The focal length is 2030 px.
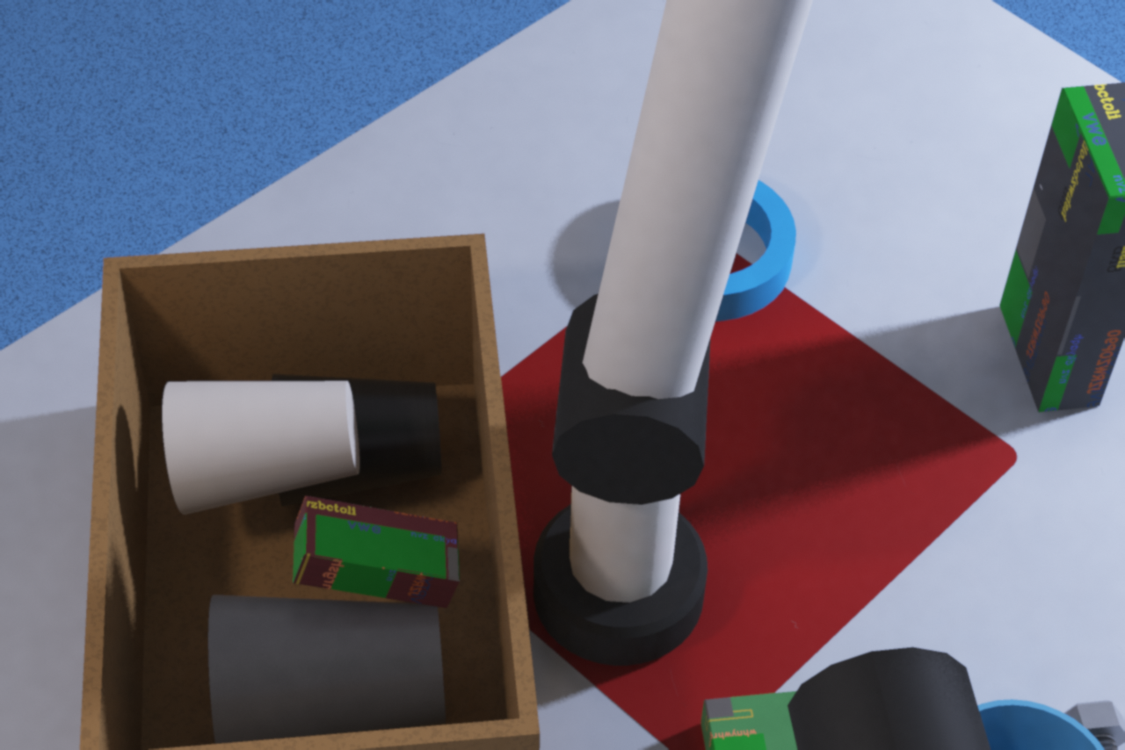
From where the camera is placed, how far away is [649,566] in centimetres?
101.2

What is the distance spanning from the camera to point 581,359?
3.037 ft

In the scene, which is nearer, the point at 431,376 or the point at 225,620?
the point at 225,620

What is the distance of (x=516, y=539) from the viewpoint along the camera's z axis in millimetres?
953

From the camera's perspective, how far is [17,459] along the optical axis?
3.689 feet

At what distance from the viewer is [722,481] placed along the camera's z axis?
1.12m

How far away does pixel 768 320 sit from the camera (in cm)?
119.8

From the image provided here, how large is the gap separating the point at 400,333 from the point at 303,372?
0.205ft

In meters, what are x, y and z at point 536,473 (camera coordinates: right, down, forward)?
(-0.014, 0.055, 1.125)

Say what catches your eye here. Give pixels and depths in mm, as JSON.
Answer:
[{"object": "box", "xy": [375, 552], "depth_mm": 969}]

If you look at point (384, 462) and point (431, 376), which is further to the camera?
point (431, 376)

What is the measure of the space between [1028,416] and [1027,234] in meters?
0.10

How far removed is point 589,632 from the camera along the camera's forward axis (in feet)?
3.36

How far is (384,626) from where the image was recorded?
969 millimetres

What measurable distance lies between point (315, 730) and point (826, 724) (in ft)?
1.10

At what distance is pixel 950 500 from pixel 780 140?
29.0cm

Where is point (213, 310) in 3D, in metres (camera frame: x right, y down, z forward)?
(-0.188, -0.035, 1.088)

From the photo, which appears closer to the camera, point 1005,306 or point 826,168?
point 1005,306
